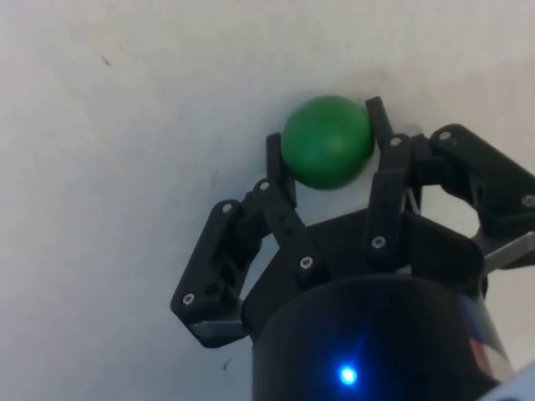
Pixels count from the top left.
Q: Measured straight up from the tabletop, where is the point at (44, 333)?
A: 0 cm
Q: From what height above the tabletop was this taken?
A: 24 cm
